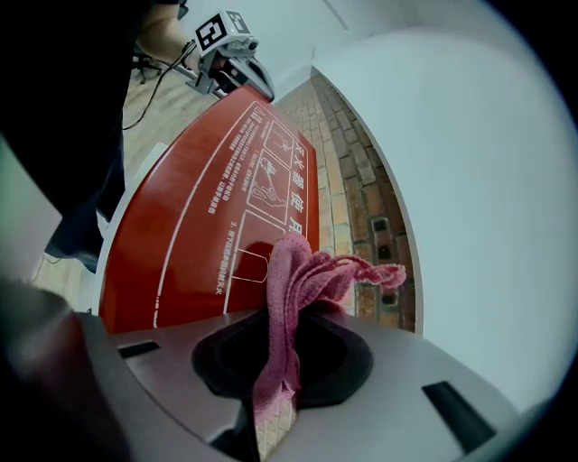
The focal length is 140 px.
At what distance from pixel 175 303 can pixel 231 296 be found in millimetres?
36

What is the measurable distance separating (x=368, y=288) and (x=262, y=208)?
1.129 feet

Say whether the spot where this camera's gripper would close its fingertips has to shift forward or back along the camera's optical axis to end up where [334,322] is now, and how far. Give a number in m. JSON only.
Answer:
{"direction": "back", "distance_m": 0.037}

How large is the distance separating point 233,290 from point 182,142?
0.119m

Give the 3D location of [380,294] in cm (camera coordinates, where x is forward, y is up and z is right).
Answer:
(28.9, -14.0, 23.9)

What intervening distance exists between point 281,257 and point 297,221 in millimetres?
67

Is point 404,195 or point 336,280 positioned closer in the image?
point 336,280

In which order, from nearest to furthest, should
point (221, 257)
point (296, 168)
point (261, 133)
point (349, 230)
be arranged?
point (221, 257), point (261, 133), point (296, 168), point (349, 230)

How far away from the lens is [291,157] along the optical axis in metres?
0.183

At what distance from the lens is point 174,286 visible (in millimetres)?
63

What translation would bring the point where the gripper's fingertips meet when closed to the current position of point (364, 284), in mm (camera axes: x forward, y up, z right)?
(219, -69, 217)

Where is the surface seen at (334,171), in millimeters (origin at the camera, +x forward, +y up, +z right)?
(498, 269, 197)

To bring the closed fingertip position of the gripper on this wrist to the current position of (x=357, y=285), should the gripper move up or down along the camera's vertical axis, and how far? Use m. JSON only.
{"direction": "down", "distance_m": 0.074}

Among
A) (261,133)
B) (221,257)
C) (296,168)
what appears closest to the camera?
(221,257)

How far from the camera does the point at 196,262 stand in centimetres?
7.5

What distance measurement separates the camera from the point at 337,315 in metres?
0.080

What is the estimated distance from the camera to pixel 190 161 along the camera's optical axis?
0.265ft

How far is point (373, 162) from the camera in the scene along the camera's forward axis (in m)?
0.396

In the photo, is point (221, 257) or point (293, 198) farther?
point (293, 198)

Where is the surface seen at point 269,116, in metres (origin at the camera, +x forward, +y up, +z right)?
(0.168, 0.188, -0.025)

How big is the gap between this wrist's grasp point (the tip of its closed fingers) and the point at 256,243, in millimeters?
53

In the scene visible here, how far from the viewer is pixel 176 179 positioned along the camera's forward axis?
73mm

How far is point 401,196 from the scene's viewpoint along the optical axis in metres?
0.212

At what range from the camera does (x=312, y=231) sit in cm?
18.0

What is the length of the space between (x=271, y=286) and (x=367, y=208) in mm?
402

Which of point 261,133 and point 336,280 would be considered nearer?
point 336,280

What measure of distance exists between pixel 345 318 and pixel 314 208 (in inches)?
6.10
